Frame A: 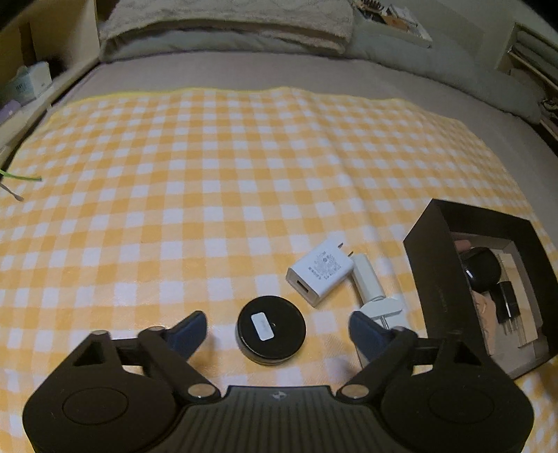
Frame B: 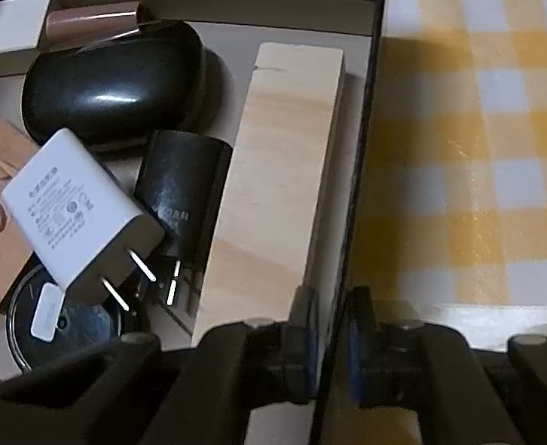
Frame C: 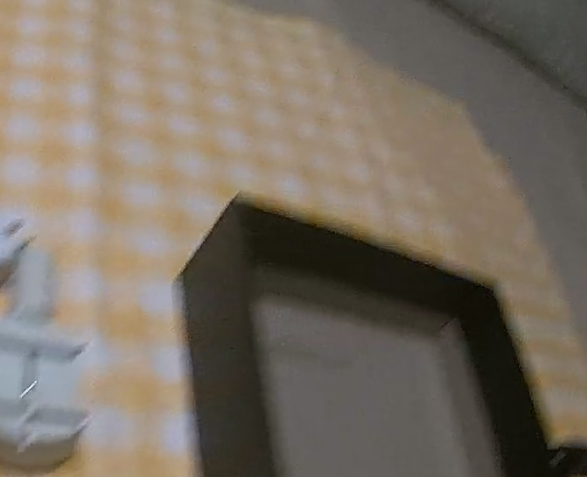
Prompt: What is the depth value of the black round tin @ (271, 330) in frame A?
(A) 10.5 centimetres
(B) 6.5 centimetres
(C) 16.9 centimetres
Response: C

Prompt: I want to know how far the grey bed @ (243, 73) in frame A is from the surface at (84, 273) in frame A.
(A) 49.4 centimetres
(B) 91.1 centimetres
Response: A

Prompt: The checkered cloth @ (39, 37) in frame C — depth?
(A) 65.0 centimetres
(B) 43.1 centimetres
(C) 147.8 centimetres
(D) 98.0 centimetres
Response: B

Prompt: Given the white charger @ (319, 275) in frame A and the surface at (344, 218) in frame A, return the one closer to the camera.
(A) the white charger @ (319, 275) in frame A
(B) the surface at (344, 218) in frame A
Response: A

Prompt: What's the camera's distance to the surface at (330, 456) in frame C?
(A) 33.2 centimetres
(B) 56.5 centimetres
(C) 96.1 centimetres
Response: A

